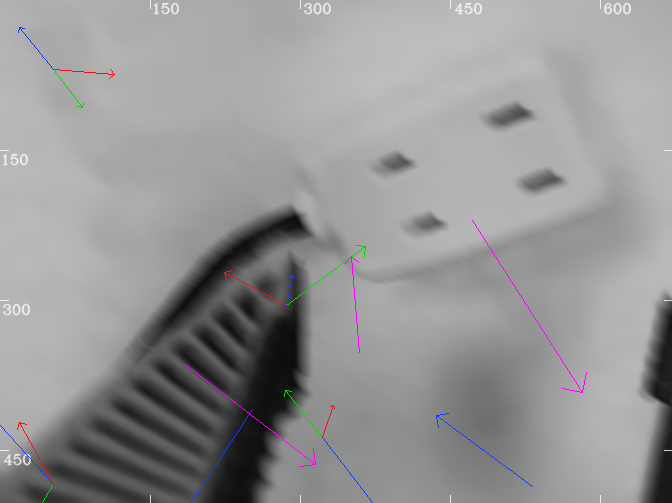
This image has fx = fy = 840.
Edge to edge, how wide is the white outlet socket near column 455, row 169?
1.1 inches
